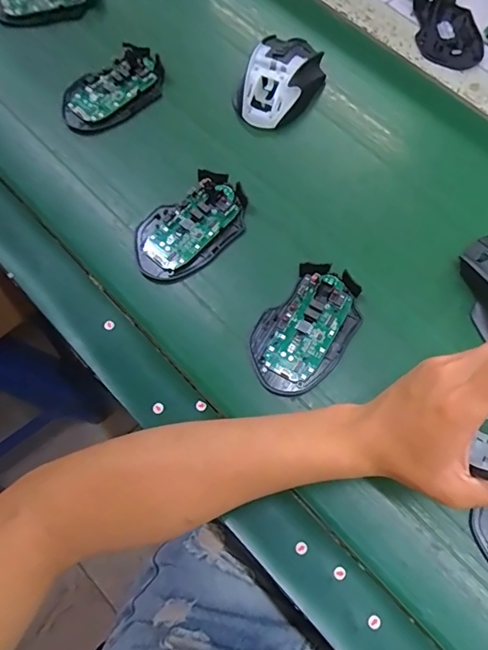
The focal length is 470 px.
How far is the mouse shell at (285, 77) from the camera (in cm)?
47.9
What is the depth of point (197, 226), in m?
0.42
